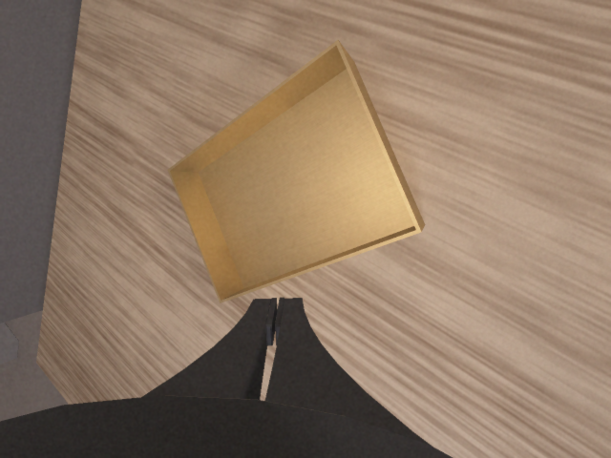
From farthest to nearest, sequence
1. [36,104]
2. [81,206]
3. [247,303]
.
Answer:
[36,104] → [81,206] → [247,303]

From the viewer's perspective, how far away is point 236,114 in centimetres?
27.5

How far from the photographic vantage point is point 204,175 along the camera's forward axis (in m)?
0.299

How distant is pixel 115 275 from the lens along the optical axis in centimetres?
40.1

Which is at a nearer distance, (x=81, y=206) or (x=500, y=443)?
(x=500, y=443)

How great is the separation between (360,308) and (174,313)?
0.241m

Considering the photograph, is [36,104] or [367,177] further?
[36,104]

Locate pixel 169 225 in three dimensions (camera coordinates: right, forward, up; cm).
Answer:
(-16.1, 33.8, 0.4)

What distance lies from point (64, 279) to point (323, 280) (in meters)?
0.460

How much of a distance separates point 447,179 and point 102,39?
422mm

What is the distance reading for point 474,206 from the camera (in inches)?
7.82

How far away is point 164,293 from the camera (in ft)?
1.176

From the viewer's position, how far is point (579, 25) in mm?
164

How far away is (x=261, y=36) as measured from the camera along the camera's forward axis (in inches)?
9.94

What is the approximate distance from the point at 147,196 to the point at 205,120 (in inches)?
5.02

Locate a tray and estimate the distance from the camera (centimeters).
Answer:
(295,181), 25.4 centimeters

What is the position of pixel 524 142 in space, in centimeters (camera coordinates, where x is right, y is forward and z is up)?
(14.0, 18.2, 5.5)

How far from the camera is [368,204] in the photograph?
22.8 centimetres
